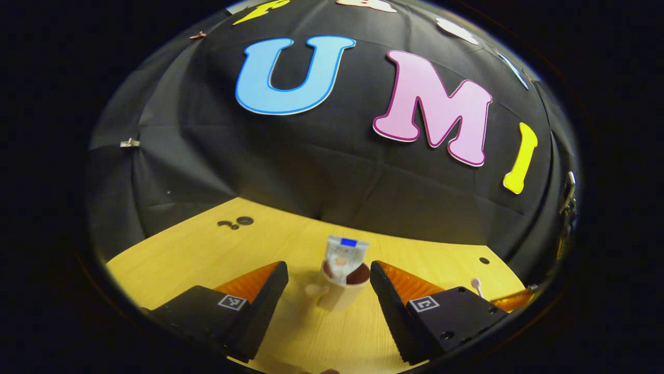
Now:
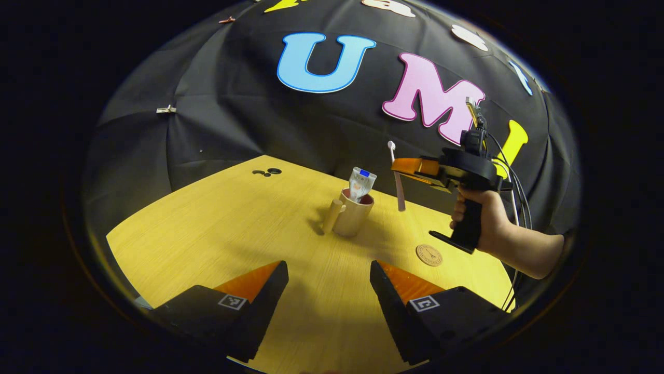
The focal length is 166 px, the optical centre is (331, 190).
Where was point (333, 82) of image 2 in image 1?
[305, 98]
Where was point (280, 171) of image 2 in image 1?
[252, 220]
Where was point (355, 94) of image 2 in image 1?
[335, 112]
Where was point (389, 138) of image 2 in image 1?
[387, 169]
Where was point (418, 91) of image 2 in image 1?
[418, 99]
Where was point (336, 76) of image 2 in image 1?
[308, 89]
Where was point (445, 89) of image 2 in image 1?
[449, 93]
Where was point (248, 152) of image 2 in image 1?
[219, 195]
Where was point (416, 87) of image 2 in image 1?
[415, 94]
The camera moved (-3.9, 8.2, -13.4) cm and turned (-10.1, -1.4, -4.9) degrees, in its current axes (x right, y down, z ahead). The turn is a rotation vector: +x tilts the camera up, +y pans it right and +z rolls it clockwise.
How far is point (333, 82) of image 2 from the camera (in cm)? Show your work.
In image 1: (305, 98)
Lens distortion: too large to triangulate
Depth by eye ≈ 43.4 cm
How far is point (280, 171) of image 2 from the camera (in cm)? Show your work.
In image 1: (252, 220)
Lens distortion: too large to triangulate
Depth by eye ≈ 59.6 cm
